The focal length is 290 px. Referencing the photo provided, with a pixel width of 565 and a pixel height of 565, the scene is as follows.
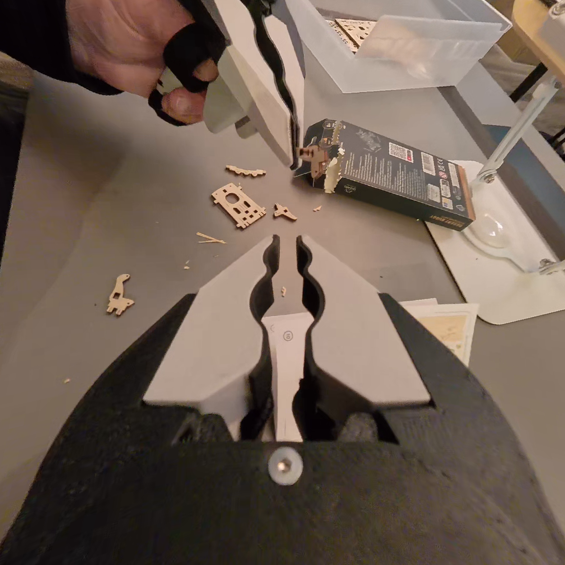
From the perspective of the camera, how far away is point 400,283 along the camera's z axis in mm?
288

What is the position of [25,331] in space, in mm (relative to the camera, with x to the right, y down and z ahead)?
(-170, 31, 199)

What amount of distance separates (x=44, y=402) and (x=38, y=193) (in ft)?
0.54

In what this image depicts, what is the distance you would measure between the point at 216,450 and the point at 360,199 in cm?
30.7

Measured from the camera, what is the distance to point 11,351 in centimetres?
19.3

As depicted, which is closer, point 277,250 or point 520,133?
point 277,250

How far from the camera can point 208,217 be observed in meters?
0.27

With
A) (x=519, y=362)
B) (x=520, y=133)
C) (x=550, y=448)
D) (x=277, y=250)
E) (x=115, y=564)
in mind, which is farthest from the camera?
(x=520, y=133)

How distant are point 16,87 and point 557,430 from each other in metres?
0.93

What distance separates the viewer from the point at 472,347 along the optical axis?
276 mm

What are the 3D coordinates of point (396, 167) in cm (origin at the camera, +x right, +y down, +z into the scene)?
(13.0, -13.3, 31.7)

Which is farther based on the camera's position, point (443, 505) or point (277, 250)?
point (277, 250)

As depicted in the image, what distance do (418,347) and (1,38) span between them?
1.112ft

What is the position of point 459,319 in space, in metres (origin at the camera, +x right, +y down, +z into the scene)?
(0.140, 0.027, 0.226)

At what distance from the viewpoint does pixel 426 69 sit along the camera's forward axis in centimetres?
42.9

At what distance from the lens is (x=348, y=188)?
0.30 metres

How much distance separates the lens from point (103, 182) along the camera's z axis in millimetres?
257

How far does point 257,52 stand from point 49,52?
172mm

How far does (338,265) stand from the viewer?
0.11 metres

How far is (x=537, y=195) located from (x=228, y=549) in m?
0.56

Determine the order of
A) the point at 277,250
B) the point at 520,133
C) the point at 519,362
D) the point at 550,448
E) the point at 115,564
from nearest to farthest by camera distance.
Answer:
the point at 115,564, the point at 277,250, the point at 550,448, the point at 519,362, the point at 520,133

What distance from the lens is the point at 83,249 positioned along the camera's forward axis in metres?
0.23
